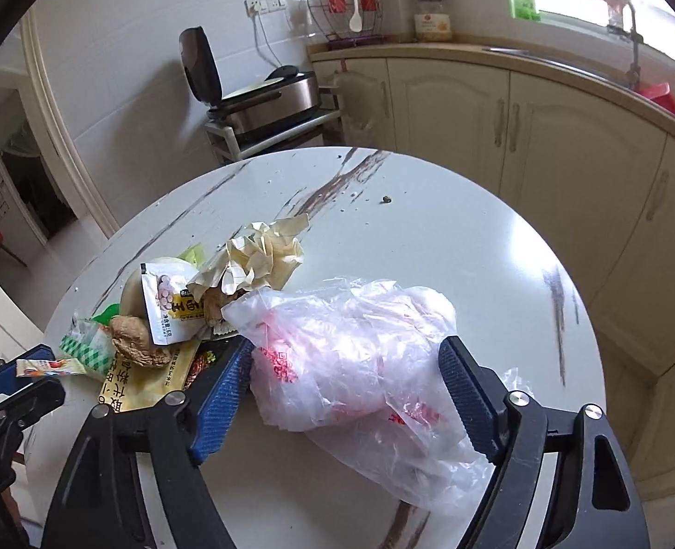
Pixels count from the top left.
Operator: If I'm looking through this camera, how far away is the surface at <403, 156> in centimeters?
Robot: ~28.2 cm
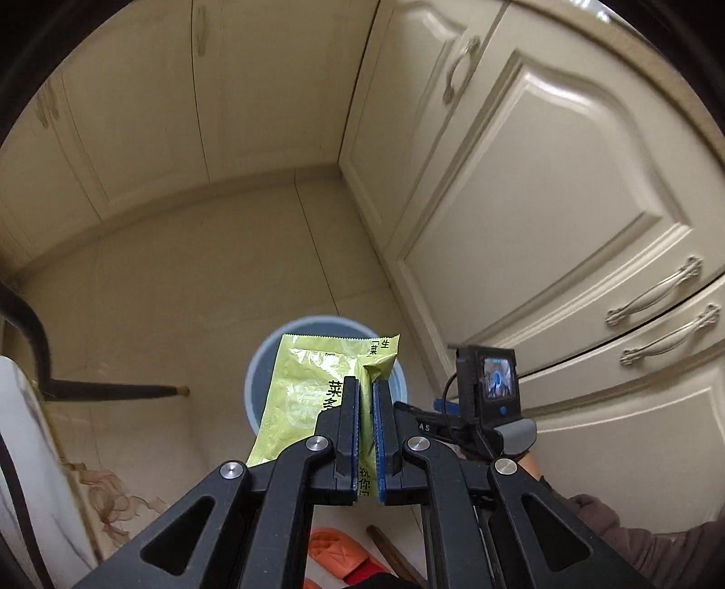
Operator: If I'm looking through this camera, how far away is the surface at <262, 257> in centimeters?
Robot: ~71.4 cm
